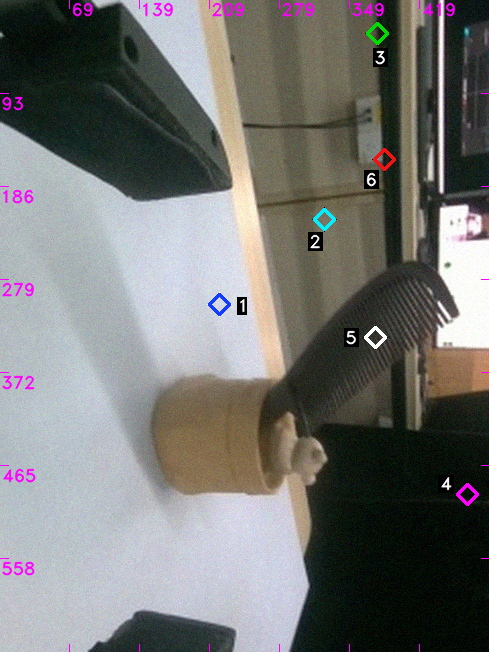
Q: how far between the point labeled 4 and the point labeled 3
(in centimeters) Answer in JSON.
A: {"estimate_cm": 129}
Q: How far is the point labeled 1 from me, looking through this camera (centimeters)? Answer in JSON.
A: {"estimate_cm": 38}
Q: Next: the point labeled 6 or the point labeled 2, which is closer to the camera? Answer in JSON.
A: {"estimate": "point labeled 6"}
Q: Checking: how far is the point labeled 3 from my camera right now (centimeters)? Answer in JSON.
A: {"estimate_cm": 115}
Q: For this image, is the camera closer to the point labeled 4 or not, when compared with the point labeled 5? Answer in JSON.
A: {"estimate": false}
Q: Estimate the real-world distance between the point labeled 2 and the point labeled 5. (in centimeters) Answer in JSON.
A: {"estimate_cm": 134}
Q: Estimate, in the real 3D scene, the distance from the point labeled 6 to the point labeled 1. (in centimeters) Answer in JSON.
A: {"estimate_cm": 103}
